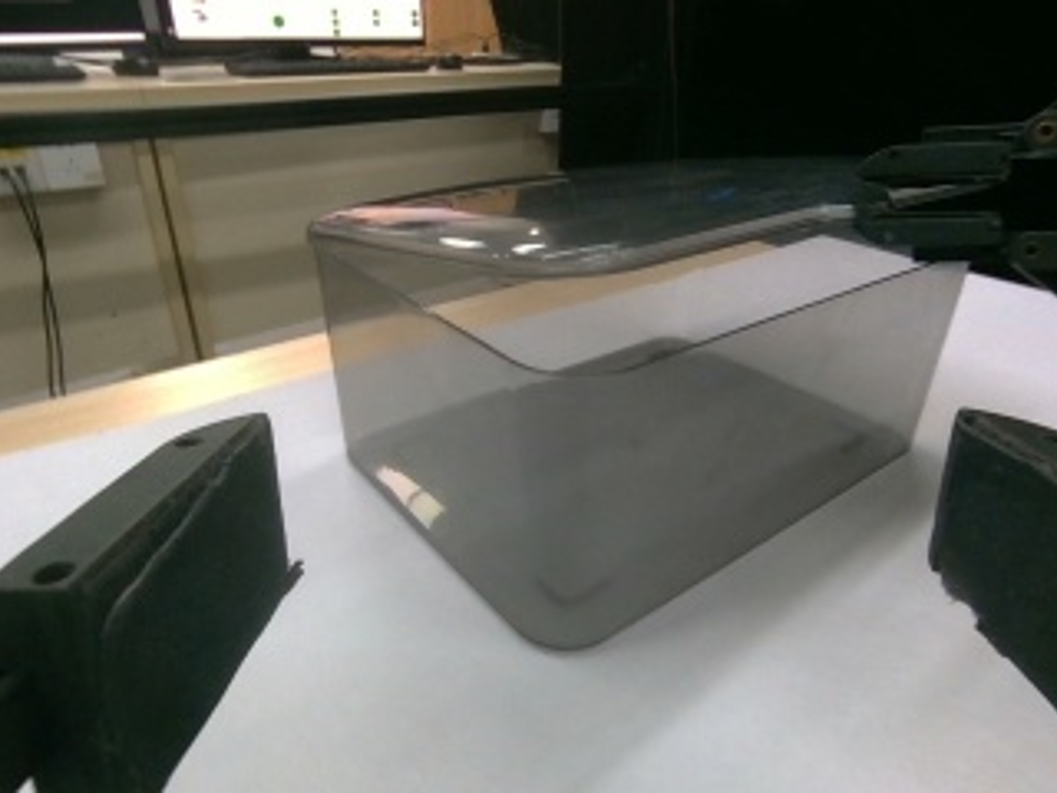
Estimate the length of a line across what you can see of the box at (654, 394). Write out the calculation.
Physical size ≈ 24.9 cm
Edges: (349, 445), (939, 347)
Size in pixels = √((939 - 349)² + (445 - 347)²) = 598 px
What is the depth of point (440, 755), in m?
0.194
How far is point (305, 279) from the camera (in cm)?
154.4
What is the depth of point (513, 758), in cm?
19.3
